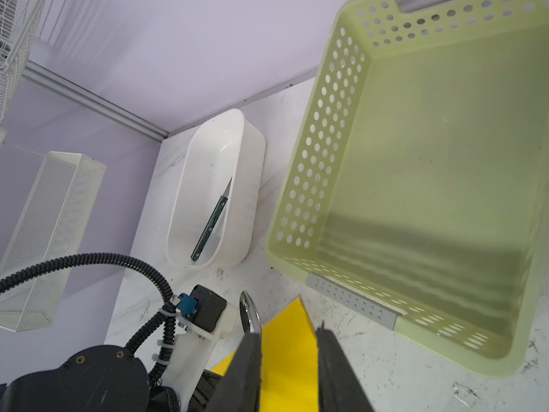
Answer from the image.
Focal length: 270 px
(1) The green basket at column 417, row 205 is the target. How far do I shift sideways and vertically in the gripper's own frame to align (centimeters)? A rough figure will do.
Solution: 14 cm to the right; 5 cm down.
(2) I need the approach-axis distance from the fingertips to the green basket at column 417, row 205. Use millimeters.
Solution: ~177 mm.
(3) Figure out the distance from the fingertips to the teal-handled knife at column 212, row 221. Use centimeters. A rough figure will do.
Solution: ~40 cm.
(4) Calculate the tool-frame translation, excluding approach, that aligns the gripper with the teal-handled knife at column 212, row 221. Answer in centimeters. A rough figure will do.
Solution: 12 cm to the left; 17 cm down.
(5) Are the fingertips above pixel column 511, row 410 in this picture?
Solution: Yes.
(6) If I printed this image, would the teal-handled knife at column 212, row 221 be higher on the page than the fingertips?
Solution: Yes.
